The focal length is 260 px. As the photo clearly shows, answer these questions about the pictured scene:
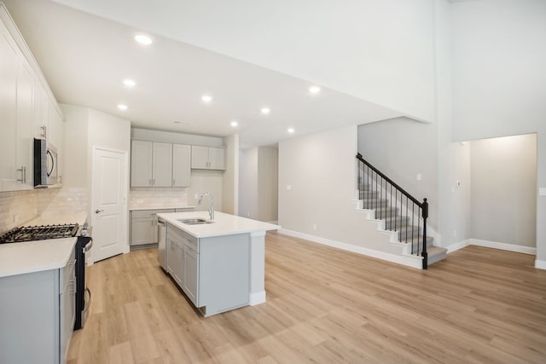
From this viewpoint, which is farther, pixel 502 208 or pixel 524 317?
pixel 502 208

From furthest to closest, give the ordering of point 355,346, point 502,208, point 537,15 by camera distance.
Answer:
point 502,208 → point 537,15 → point 355,346

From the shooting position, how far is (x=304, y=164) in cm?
645

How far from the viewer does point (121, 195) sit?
498cm

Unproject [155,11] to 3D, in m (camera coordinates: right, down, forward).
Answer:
(-0.93, -1.35, 2.08)

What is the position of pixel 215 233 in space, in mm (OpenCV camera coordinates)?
(-582, 517, 2650)

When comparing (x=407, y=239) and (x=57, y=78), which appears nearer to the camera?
(x=57, y=78)

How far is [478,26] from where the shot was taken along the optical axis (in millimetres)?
5078

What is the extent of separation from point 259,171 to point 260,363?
630cm

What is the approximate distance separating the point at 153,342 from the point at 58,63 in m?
2.86

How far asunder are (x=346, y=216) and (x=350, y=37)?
10.9 ft

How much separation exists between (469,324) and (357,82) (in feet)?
9.95

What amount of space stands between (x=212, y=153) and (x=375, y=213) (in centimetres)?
395

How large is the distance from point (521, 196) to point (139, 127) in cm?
807

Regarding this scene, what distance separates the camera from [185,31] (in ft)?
7.29

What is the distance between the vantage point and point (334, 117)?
4.70m

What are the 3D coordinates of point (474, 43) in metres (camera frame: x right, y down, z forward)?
(3.92, -2.70, 5.10)

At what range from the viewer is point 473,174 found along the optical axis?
5.93 meters

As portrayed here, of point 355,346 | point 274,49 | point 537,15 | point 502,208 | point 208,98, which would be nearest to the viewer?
point 355,346

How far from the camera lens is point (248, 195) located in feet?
27.6

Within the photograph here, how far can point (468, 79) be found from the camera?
16.9 ft

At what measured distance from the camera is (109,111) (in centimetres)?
446

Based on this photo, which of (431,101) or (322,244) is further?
(322,244)
